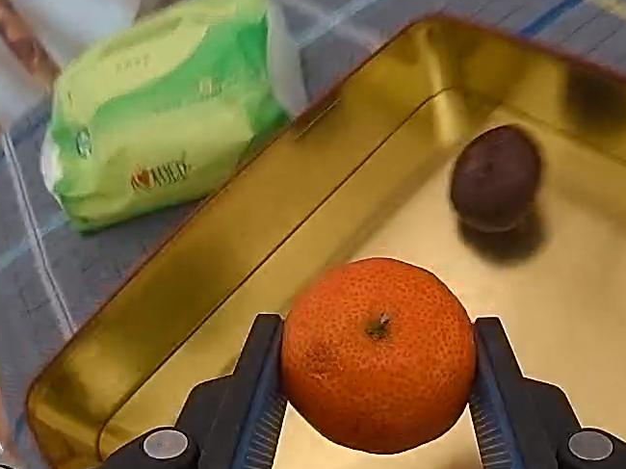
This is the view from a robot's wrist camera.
To make 'the orange located at column 379, row 339 is ___ the camera than the lumpy brown fruit located at column 497, row 173' true, which would you put in the blank, closer to or farther from?
=> closer to
To tow the lumpy brown fruit located at column 497, row 173 further from the centre of the photo, which side of it should the rope be tied to, left or right?
=> right
From the camera's viewpoint, should the orange located at column 379, row 339 be moved right or left to close the sideways gap to the lumpy brown fruit located at column 497, row 173?
=> right
